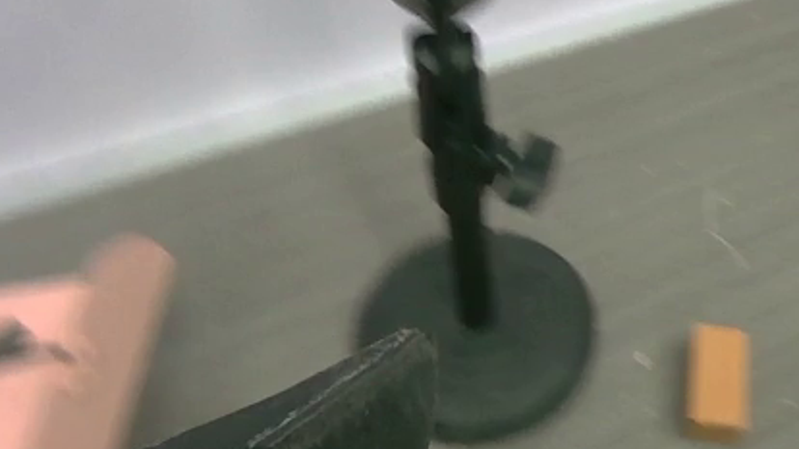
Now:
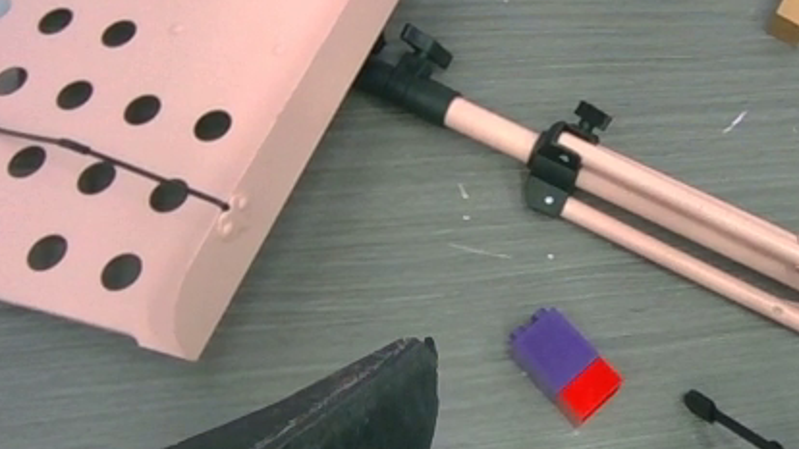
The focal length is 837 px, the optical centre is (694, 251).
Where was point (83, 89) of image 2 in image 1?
out of view
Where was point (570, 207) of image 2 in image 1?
out of view
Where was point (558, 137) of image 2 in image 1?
out of view
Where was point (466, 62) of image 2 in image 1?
out of view
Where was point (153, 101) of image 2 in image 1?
out of view
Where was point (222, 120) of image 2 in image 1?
out of view
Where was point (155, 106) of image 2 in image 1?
out of view
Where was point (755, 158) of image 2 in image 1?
out of view
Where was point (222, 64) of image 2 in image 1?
out of view
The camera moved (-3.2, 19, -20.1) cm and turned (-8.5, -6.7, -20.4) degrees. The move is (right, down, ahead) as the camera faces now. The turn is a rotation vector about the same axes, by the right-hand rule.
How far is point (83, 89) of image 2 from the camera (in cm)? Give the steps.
In image 1: out of view, so can't triangulate
Depth: about 44.8 cm
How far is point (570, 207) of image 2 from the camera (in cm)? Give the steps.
In image 1: out of view, so can't triangulate
Depth: about 50.3 cm
